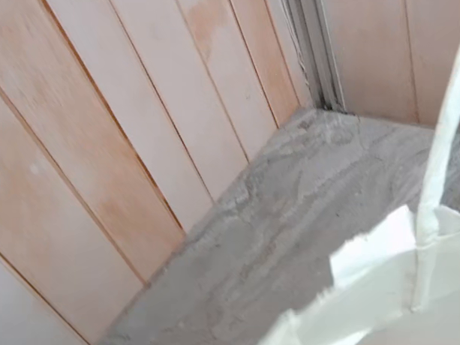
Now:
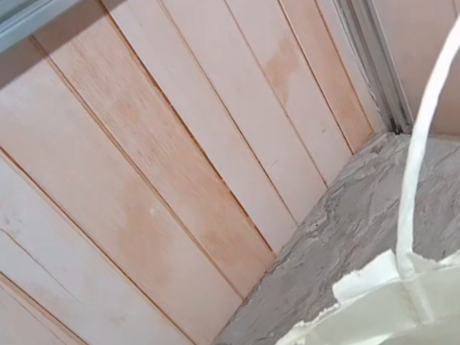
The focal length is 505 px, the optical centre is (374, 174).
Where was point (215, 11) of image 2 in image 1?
out of view
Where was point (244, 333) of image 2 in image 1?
[144, 323]
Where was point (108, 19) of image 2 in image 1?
out of view
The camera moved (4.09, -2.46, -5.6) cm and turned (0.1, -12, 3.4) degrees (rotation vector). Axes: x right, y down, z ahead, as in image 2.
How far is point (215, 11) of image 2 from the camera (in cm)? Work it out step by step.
Match in image 1: out of view, so can't triangulate
Estimated depth ≈ 53.4 cm
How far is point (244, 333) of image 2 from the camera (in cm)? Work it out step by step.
Match in image 1: (144, 323)
Lens distortion: small, but non-square pixels can throw off triangulation
Estimated depth ≈ 56.9 cm
